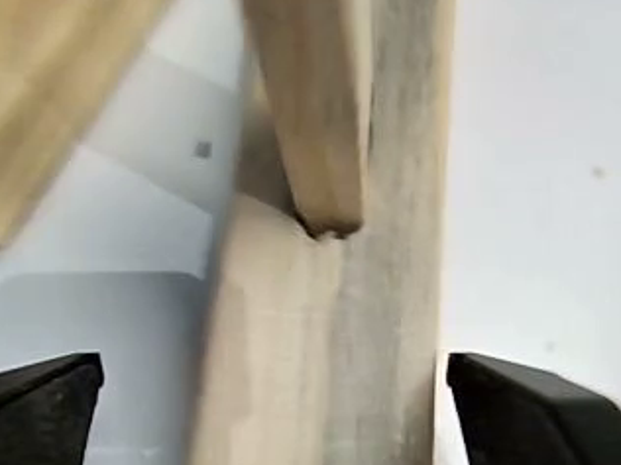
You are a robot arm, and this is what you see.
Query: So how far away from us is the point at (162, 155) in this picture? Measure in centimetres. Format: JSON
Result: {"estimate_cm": 14.0}
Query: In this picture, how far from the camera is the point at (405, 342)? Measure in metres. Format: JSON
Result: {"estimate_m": 0.095}
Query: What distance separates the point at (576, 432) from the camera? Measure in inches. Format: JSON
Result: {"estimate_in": 2.6}
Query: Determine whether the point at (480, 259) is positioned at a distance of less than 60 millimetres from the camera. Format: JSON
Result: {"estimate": false}
